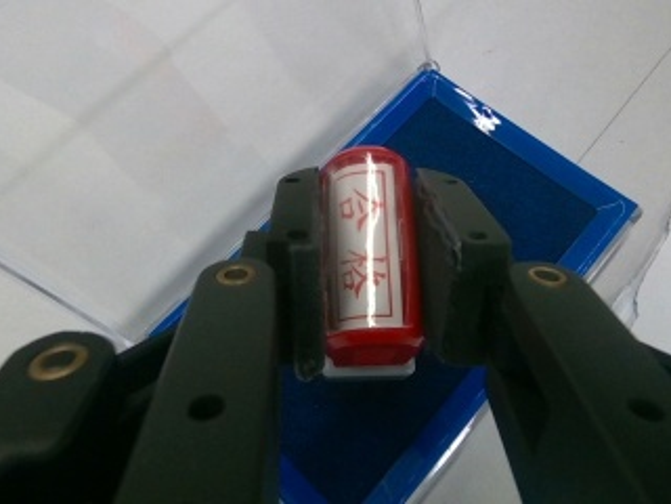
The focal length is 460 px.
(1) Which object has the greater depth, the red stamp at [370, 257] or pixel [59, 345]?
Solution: red stamp at [370, 257]
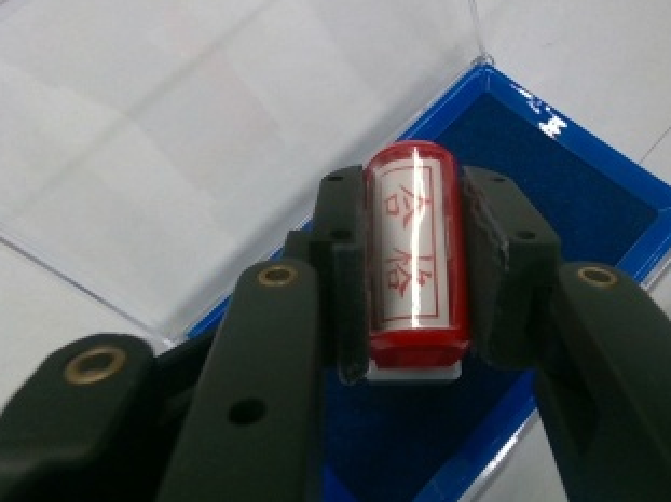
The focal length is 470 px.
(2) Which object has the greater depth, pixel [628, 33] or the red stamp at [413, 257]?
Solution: pixel [628, 33]
